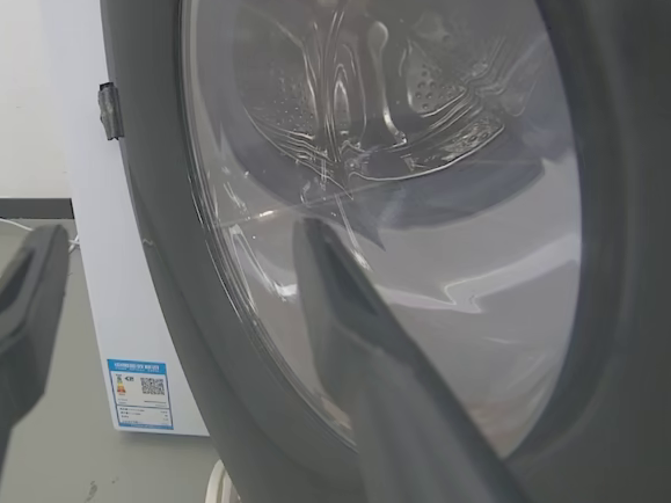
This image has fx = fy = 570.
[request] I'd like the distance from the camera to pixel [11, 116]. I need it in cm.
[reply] Its depth is about 102.2 cm.
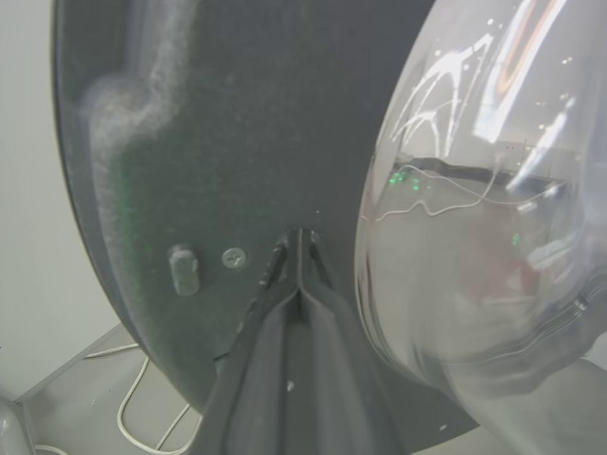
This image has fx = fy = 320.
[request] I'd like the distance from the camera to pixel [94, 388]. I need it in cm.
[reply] Its depth is about 69.9 cm.
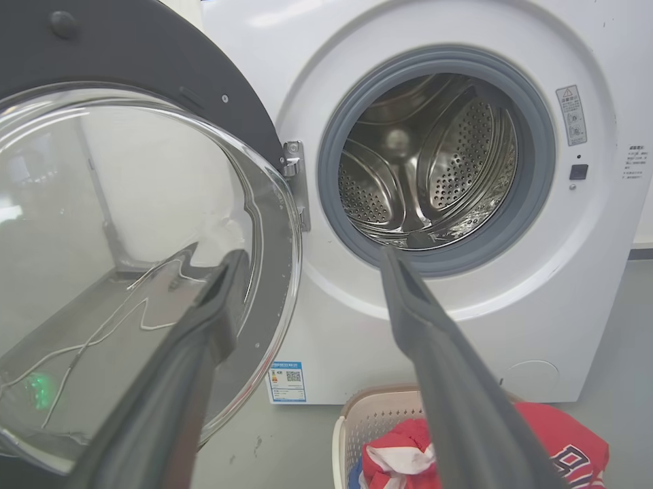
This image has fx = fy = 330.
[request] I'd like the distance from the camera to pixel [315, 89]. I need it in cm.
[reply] Its depth is about 45.1 cm.
